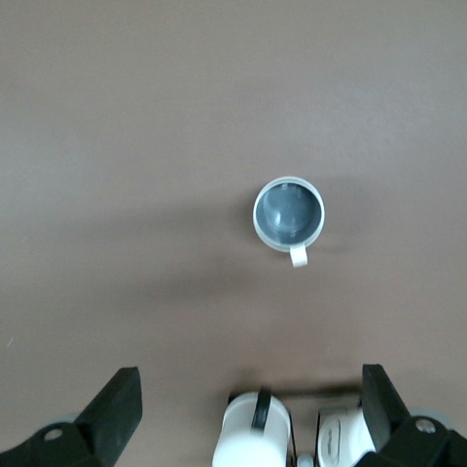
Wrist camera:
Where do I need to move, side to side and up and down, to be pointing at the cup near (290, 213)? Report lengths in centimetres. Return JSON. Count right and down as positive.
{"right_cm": 3.3, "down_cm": -4.8}
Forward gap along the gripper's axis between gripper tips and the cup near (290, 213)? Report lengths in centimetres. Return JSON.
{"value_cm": 36.0}
